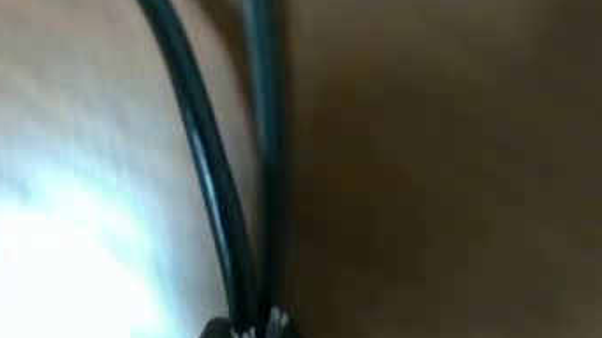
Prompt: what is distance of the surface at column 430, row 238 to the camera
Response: 9.6 cm

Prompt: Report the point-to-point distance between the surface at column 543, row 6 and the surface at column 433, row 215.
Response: 3.5 cm

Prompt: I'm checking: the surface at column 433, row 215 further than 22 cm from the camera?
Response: No

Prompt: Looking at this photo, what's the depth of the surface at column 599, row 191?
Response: 9.4 cm

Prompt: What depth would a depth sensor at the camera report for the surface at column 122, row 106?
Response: 9.0 cm

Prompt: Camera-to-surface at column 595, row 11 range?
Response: 8.9 cm

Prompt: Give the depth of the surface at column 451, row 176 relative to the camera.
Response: 9.4 cm

